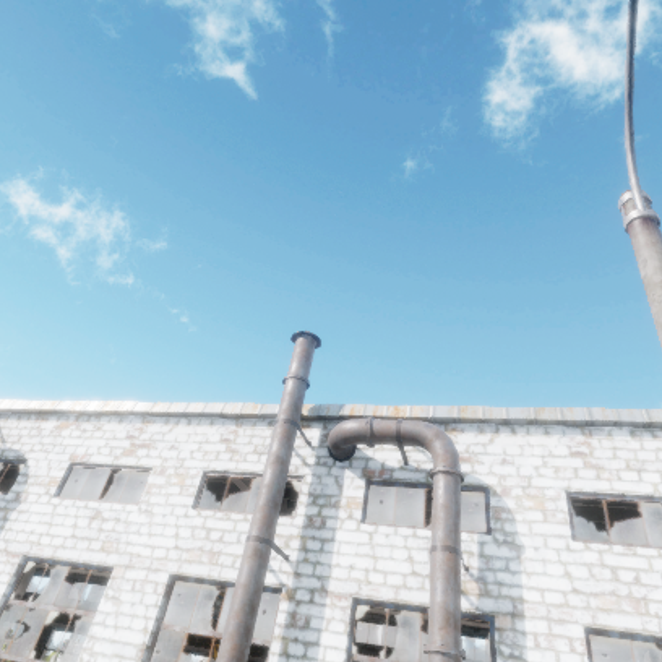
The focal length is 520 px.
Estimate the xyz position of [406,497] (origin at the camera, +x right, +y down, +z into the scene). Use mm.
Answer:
(2688, 5860, 19170)

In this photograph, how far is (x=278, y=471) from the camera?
12.5 metres

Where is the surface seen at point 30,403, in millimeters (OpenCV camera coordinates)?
(-9936, 2338, 17455)

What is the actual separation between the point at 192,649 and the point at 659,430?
26232 mm

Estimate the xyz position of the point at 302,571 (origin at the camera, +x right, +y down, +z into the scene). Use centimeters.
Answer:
(-64, 537, 1226)

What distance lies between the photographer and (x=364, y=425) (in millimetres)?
12608

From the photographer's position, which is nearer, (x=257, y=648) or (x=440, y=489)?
(x=440, y=489)

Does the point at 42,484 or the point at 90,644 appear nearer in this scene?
the point at 90,644

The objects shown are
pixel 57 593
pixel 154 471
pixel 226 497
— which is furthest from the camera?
pixel 57 593

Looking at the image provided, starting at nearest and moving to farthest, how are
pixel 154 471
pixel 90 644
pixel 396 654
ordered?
pixel 90 644 < pixel 154 471 < pixel 396 654

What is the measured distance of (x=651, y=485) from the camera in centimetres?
1142

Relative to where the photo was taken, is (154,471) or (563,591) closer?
(563,591)

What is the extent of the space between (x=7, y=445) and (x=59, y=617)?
20.2 meters

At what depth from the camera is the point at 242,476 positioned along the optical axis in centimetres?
1420

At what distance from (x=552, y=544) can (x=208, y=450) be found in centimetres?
884

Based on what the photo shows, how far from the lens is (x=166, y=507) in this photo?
14127 mm

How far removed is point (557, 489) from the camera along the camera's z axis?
11.9m

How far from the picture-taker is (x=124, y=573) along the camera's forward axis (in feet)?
43.8

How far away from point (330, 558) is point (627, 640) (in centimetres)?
591

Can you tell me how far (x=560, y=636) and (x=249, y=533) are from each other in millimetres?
6420

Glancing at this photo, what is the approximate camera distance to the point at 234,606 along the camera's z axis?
36.0 ft

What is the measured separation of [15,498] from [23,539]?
56.4 inches

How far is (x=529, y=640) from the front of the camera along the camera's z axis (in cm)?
1044
